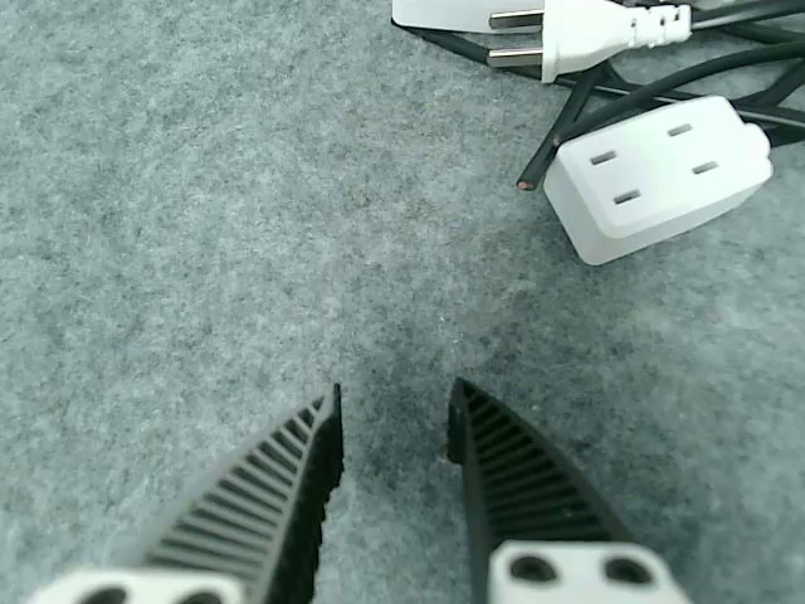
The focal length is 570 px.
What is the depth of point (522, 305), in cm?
15.9
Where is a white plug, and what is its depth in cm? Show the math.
Pixel: (635, 183)
Edges: (558, 213), (763, 132)
Apparent span = sqrt((763 - 558)^2 + (213 - 132)^2) = 220 px
Actual span: about 5.4 cm
Distance = focal length * actual span / apparent span = 570 * 5.4 / 220 = 14.0 cm
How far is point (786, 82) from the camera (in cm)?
16.1
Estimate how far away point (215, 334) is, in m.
0.167
